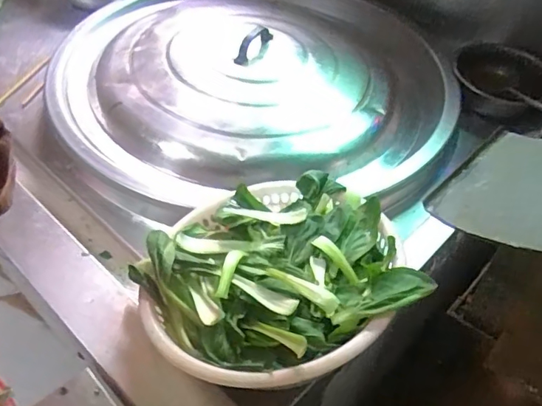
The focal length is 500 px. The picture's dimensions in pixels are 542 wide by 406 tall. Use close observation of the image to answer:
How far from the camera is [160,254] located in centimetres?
57.8

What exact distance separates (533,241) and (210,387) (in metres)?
0.361

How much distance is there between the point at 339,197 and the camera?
2.172ft

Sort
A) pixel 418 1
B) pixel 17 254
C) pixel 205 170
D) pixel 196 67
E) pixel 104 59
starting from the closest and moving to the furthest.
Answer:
pixel 17 254, pixel 205 170, pixel 104 59, pixel 196 67, pixel 418 1

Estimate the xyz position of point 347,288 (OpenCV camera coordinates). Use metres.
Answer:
(0.086, 0.097, 0.557)

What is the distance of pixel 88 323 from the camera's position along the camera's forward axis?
1.990ft

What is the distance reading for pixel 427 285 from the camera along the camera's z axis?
533mm

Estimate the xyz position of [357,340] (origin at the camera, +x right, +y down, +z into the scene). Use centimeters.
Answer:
(8.6, 13.7, 49.2)

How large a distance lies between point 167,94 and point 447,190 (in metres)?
0.513

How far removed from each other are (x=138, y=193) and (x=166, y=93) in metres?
0.223

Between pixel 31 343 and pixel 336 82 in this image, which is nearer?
pixel 31 343

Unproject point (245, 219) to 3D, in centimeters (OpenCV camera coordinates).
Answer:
(-3.2, 2.1, 63.2)

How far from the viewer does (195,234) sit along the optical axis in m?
0.625

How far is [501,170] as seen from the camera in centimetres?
59.5

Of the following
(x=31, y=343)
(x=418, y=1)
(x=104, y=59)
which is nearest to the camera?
(x=31, y=343)

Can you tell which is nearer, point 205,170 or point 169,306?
point 169,306

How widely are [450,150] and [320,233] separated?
490 millimetres

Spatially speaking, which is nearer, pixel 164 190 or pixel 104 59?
pixel 164 190

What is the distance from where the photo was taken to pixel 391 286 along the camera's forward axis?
1.750 feet

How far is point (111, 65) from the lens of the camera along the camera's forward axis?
926mm

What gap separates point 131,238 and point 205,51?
515 millimetres

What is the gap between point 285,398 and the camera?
0.537m

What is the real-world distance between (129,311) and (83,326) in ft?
0.188
